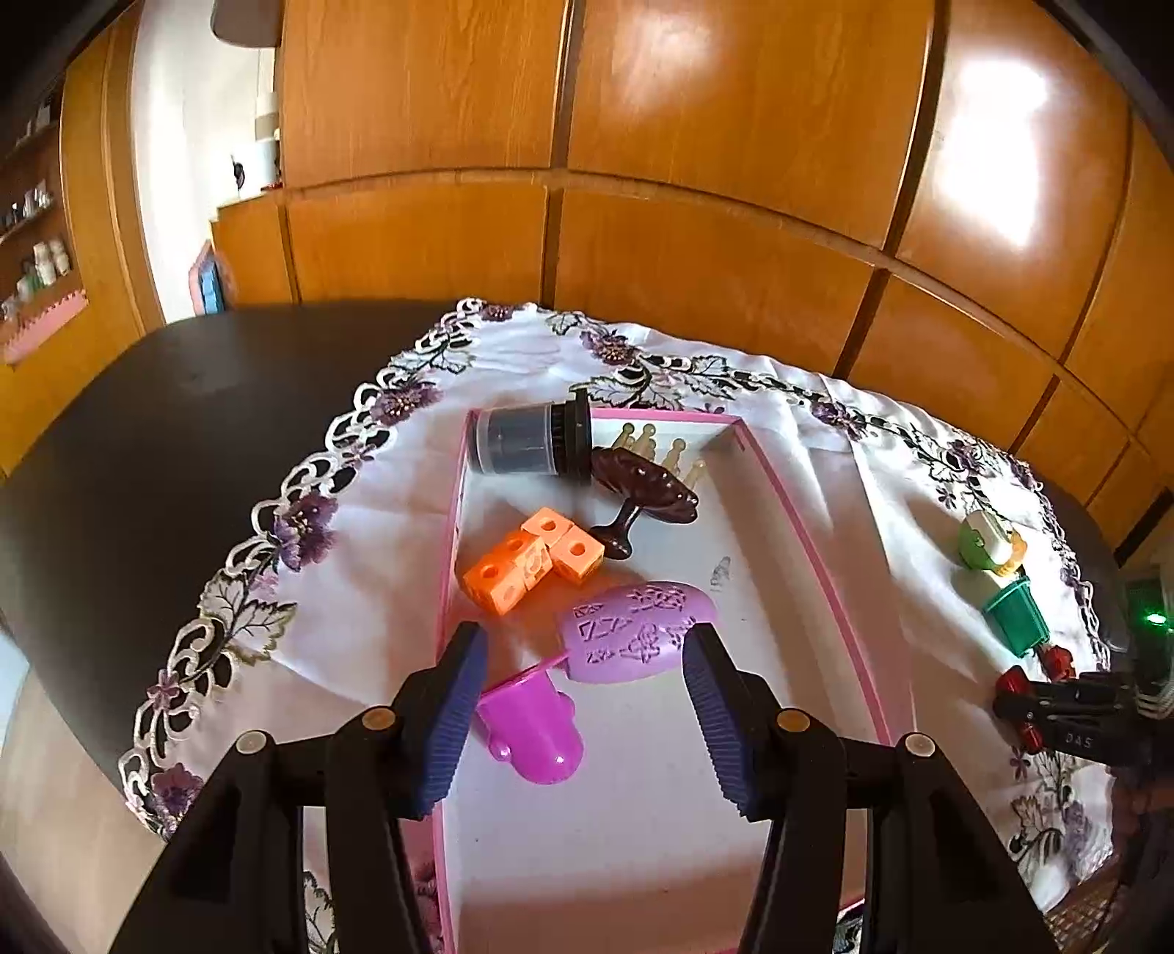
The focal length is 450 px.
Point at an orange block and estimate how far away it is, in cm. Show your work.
Position in the image: (577, 555)
Edge pixels: (559, 574), (592, 537)
Span in the image = √((592 - 559)² + (574 - 537)²) = 50 px
Actual span ≈ 2.4 cm
Depth = focal length × actual span / span in the image = 450 × 2.4 / 50 = 21.6 cm
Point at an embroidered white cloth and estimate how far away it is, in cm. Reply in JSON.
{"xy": [315, 617], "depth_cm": 20.2}
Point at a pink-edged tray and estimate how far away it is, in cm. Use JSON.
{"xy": [633, 856], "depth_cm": 14.3}
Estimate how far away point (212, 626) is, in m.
0.19
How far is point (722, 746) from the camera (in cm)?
8.0
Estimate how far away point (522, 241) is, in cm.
44.5
